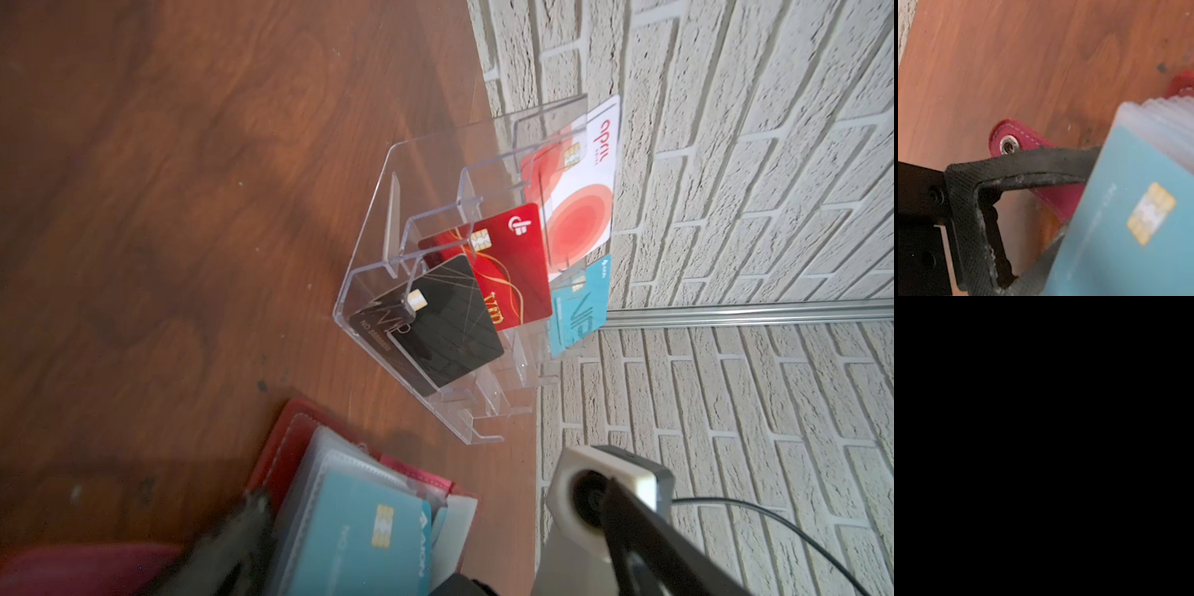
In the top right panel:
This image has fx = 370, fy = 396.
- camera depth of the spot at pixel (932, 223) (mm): 142
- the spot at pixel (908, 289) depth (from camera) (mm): 122
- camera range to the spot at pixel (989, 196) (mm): 145
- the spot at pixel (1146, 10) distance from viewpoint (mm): 133
